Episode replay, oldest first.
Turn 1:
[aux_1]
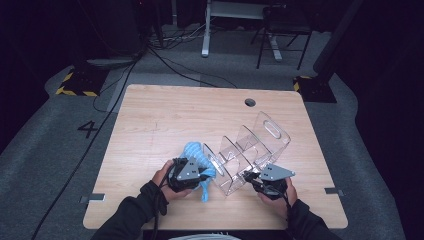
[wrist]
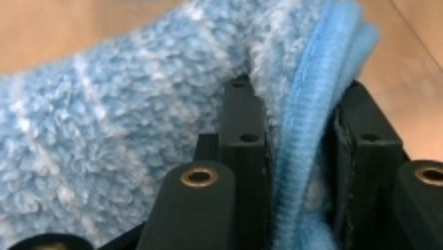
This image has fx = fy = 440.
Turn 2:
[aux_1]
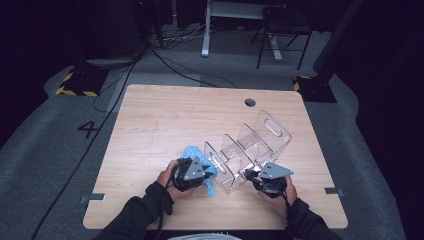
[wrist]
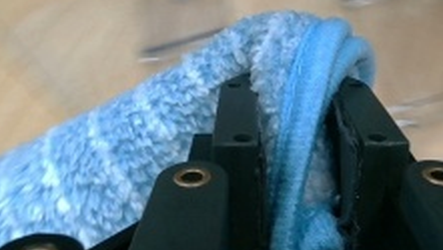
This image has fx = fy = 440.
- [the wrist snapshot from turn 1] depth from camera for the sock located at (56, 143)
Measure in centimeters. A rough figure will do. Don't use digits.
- eleven centimetres
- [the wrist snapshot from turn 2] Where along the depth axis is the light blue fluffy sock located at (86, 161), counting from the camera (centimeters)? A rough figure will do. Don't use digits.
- twelve centimetres
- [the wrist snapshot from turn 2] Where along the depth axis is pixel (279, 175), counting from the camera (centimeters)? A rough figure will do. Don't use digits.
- nine centimetres
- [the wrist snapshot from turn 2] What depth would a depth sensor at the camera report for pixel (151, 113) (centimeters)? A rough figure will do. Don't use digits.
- twelve centimetres
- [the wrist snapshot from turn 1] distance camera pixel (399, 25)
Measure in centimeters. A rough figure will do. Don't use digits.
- nineteen centimetres
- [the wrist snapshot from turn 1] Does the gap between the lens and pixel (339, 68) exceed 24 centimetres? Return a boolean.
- false
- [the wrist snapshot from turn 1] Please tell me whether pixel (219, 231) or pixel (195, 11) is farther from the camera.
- pixel (195, 11)
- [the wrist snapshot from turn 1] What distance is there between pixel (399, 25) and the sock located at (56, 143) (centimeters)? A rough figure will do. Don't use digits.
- fifteen centimetres
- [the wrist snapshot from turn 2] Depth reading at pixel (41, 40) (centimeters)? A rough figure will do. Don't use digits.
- twenty-five centimetres
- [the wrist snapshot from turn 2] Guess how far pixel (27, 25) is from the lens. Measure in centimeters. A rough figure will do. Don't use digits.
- twenty-six centimetres
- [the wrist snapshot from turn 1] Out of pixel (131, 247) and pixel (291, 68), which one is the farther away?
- pixel (291, 68)
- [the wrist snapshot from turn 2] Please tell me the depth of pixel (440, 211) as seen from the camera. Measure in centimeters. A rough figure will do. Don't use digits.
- six centimetres
